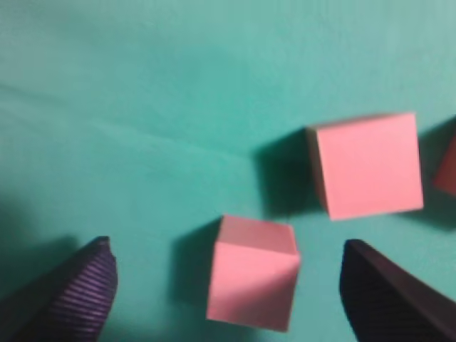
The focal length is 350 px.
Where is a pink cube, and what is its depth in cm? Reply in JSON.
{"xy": [257, 258], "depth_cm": 13.0}
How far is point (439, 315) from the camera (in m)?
0.074
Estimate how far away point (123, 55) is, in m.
0.164
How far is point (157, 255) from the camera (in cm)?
17.5
